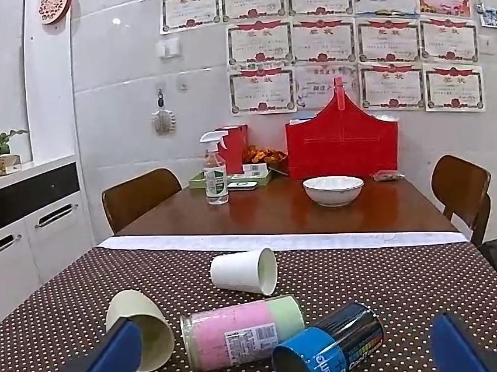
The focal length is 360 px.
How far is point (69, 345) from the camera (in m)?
0.42
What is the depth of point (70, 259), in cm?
154.0
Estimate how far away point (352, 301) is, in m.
0.51
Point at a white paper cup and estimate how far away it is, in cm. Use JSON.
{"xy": [246, 270], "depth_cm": 52.3}
